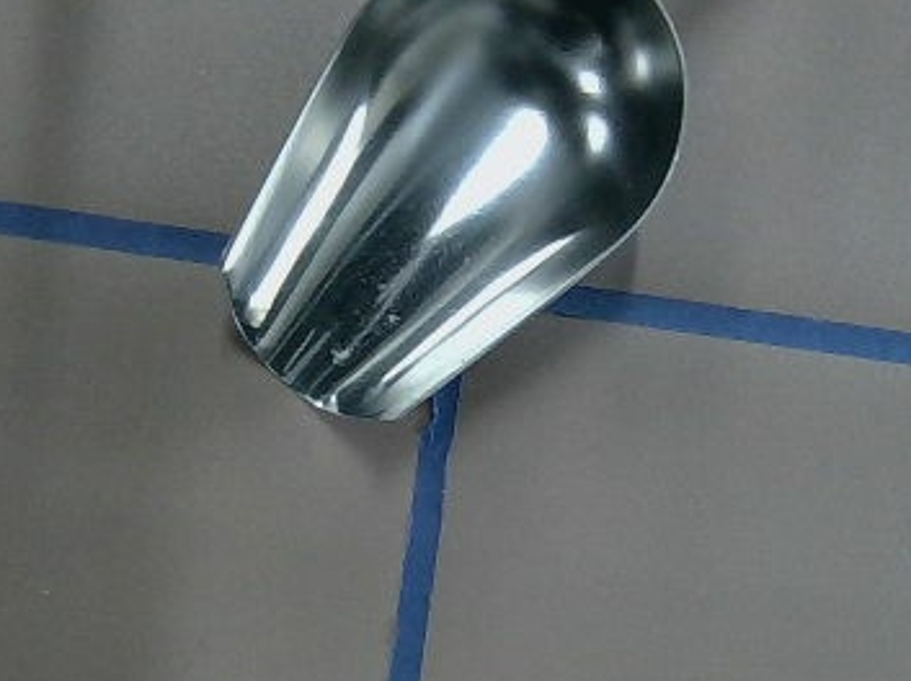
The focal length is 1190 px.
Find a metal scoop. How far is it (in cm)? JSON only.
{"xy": [489, 127], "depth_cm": 34.7}
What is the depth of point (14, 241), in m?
0.364
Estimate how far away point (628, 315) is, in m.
0.374
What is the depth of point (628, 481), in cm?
37.6
